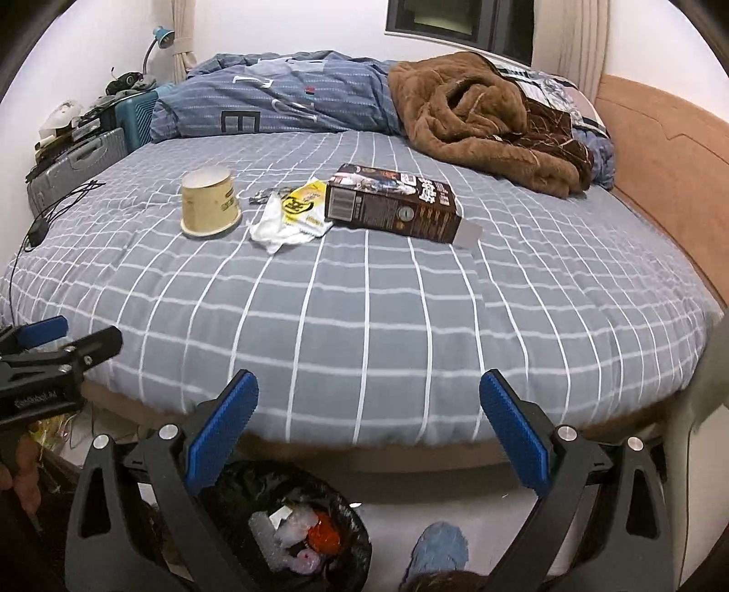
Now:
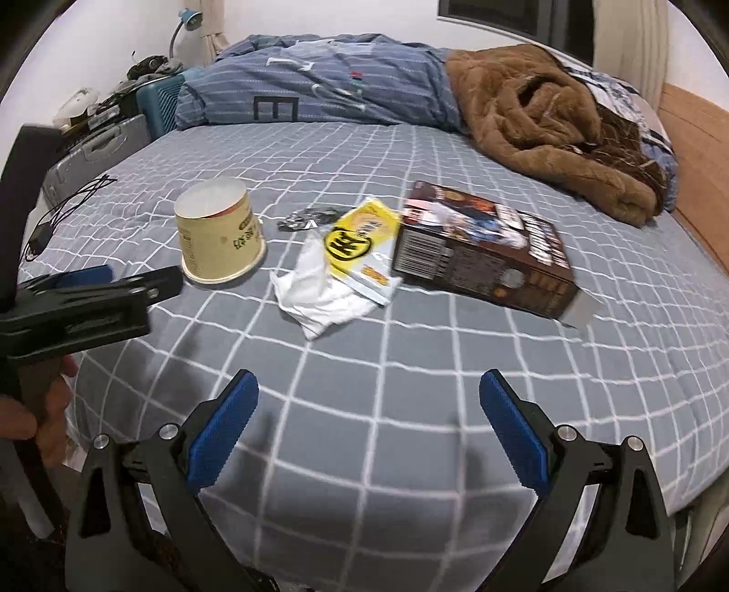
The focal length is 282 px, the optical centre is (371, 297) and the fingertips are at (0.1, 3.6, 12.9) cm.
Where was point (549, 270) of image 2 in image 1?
[433, 206]
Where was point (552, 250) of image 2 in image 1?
[439, 196]
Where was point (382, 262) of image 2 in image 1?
[319, 214]
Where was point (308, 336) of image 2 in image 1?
[270, 253]
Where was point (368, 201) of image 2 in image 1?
[312, 182]
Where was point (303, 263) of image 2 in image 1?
[267, 212]
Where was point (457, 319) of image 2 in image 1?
[369, 241]
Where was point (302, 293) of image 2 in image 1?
[266, 229]
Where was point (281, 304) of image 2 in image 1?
[253, 237]
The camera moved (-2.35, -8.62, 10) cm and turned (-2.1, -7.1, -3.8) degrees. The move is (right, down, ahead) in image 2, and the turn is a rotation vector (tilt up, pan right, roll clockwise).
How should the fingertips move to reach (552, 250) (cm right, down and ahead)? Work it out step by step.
Same point in image 1: (439, 196)
Lens distortion: too large to triangulate
Estimated depth: about 19.8 cm
Right of the camera: about 15.2 cm
Down from the camera: about -3.9 cm
From the fingertips = (right, down, depth) - fingertips = (15.2, -3.9, 19.8) - (0.1, 3.6, 12.9) = (15.1, -7.5, 6.9) cm
Between the fingers? no
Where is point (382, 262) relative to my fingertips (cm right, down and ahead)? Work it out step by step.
Same point in image 1: (319, 214)
Lens distortion: too large to triangulate
Estimated depth: about 22.6 cm
Right of the camera = (x - centre x) * depth / focal length = (382 - 371) * 22.6 / 282 = 0.9 cm
Down from the camera = (y - centre y) * depth / focal length = (262 - 297) * 22.6 / 282 = -2.8 cm
From the fingertips = (right, down, depth) - fingertips = (0.9, -2.8, 22.6) - (0.1, 3.6, 12.9) = (0.8, -6.4, 9.7) cm
Between the fingers? no
